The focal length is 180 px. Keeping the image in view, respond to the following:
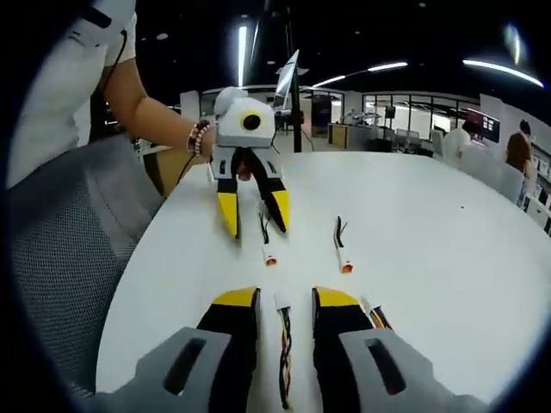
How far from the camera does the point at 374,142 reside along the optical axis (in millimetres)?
4155

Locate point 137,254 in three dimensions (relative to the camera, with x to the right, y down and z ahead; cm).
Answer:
(-18.2, 5.6, 17.2)

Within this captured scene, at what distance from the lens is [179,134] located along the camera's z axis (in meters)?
0.261

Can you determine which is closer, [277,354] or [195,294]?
[277,354]

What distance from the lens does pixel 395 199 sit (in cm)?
28.8

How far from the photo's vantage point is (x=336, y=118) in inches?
216.71

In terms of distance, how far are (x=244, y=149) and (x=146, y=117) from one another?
221mm

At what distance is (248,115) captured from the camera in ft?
0.658

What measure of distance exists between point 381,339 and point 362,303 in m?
0.078

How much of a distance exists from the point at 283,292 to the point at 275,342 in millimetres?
45

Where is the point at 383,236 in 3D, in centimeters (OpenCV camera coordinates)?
(12.5, 3.2, 19.7)

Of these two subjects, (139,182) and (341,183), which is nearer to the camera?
(139,182)

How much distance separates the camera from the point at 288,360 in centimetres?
8.7

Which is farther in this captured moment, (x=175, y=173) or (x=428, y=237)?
(x=175, y=173)

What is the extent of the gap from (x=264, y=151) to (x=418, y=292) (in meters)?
0.252

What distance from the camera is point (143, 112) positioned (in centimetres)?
23.3

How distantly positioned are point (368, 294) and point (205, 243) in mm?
179

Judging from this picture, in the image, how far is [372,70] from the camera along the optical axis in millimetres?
3503

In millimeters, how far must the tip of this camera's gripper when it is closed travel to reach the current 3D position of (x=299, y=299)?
17

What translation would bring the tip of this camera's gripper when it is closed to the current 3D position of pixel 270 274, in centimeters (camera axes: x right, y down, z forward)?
(-2.1, 0.3, 3.0)

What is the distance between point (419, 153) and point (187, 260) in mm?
4916

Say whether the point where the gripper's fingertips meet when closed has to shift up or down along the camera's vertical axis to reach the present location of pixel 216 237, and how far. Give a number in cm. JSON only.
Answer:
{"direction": "up", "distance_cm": 2.3}

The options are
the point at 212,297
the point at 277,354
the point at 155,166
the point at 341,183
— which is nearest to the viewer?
the point at 277,354

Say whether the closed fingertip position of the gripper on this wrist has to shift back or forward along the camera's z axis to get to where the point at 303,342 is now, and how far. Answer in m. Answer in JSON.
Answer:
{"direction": "back", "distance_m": 0.029}

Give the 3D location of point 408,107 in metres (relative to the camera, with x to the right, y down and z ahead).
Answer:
(3.977, -3.232, 3.995)

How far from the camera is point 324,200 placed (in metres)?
0.290

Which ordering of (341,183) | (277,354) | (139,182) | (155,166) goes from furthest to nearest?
(155,166), (341,183), (139,182), (277,354)
